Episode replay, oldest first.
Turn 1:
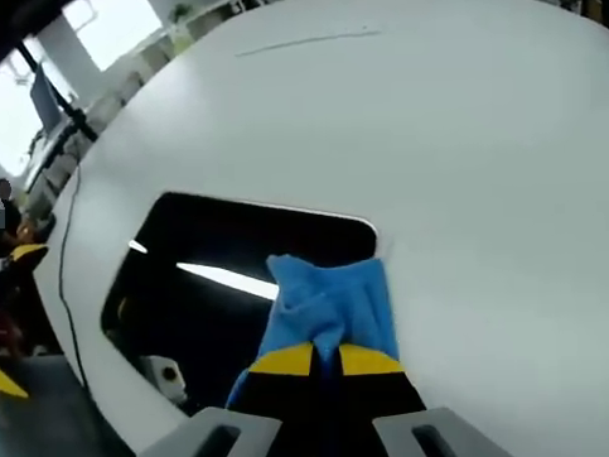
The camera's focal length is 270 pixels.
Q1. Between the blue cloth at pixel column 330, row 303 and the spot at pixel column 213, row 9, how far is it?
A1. 4690 millimetres

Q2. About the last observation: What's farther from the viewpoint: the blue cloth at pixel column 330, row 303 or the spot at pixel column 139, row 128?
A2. the spot at pixel column 139, row 128

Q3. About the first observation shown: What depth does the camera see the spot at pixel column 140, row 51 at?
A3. 3110 millimetres

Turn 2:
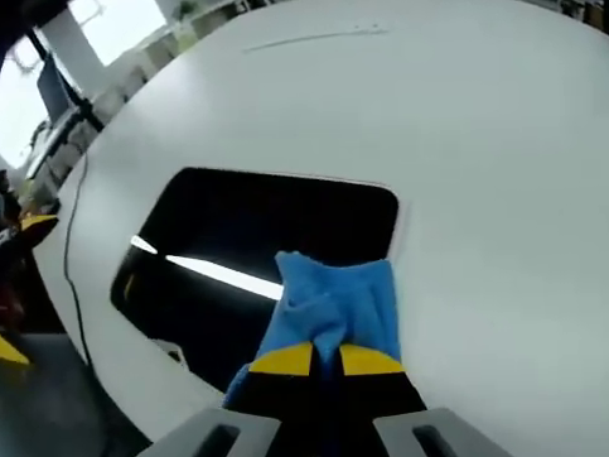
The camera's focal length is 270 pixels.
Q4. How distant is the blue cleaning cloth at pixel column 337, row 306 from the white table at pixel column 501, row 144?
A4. 190 millimetres

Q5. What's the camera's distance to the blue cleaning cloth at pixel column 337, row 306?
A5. 115 millimetres

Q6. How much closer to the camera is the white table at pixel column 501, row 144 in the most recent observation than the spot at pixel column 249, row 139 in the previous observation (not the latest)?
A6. 90 millimetres

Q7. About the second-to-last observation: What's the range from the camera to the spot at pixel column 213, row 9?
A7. 2929 millimetres

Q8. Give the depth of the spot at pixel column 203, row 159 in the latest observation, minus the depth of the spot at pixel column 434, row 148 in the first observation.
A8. 87 millimetres

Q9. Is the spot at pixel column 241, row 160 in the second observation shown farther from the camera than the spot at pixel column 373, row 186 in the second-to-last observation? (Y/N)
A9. Y

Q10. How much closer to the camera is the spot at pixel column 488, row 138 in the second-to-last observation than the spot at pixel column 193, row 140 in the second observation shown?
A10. 131 millimetres

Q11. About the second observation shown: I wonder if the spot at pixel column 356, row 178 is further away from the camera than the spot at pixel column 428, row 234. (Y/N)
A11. Y

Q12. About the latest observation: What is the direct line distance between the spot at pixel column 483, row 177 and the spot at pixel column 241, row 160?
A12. 211 millimetres

